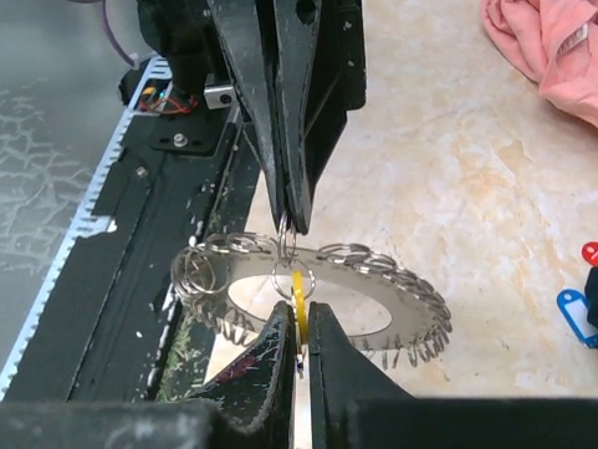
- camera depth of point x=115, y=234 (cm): 46.1
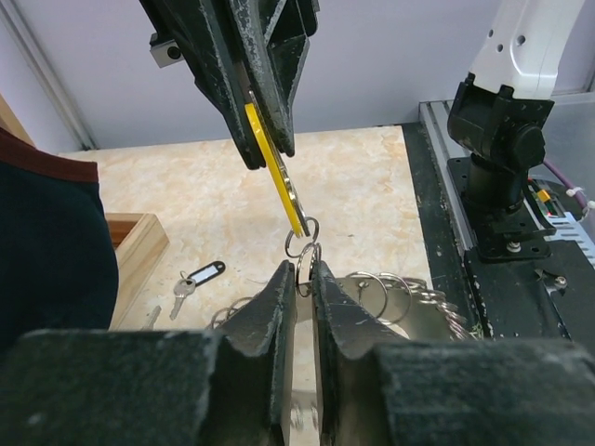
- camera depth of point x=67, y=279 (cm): 29.5
